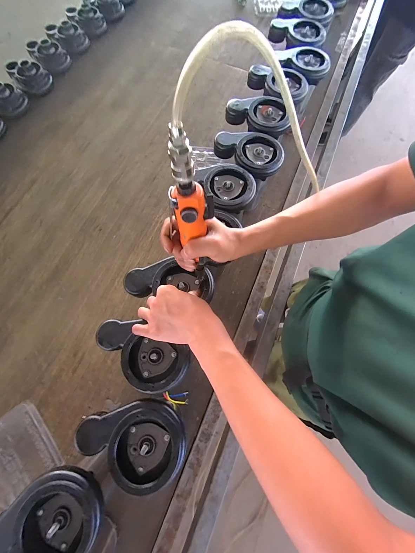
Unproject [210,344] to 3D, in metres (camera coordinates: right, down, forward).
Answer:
(0.004, 0.087, 0.278)

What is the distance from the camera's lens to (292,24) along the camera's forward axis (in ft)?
2.26

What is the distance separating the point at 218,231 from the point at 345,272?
8.92 inches

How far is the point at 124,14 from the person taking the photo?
0.97 metres

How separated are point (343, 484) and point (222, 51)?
1.32 meters

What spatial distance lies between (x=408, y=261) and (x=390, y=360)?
109 mm

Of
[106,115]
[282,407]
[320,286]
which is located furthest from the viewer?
[106,115]

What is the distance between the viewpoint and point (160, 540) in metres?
0.44

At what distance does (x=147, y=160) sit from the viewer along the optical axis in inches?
29.49

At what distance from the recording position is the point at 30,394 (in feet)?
1.70

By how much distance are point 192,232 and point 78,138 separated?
29.25 inches

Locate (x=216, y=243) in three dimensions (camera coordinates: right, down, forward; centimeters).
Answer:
(1.1, -4.2, 28.1)

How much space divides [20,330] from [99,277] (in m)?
0.22

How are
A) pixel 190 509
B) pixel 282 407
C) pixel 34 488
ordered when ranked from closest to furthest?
pixel 282 407, pixel 34 488, pixel 190 509

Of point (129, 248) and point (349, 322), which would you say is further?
point (129, 248)

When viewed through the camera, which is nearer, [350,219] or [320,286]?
[350,219]

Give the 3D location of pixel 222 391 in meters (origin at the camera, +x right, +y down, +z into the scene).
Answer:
(0.017, 0.134, 0.255)

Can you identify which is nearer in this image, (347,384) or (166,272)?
(347,384)

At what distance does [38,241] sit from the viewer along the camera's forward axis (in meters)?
0.62

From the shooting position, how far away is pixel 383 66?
1.30 metres

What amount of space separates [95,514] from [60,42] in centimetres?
145.7

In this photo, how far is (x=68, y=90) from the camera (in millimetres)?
846

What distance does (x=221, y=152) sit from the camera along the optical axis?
1.764 feet
